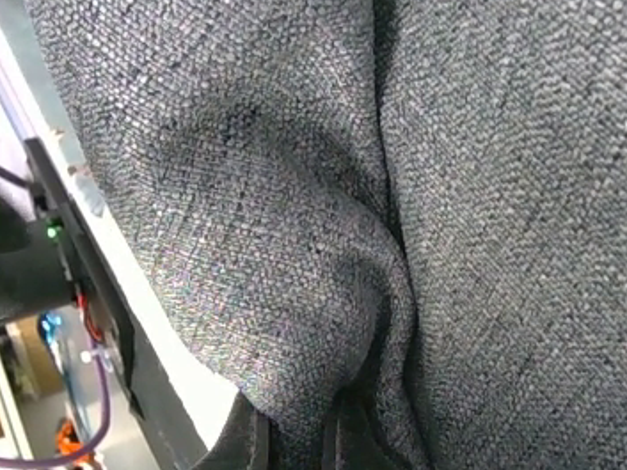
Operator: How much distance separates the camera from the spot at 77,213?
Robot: 46.4 centimeters
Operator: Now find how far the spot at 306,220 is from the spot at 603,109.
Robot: 5.0 centimeters
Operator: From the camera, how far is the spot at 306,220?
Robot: 11.7 centimeters
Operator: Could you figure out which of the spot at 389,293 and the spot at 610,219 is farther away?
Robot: the spot at 389,293
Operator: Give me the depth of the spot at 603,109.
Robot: 8.4 centimeters
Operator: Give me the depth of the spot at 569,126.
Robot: 8.9 centimeters
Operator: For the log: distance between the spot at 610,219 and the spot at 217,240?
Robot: 6.1 centimeters
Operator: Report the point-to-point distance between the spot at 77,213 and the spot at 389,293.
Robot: 37.9 centimeters
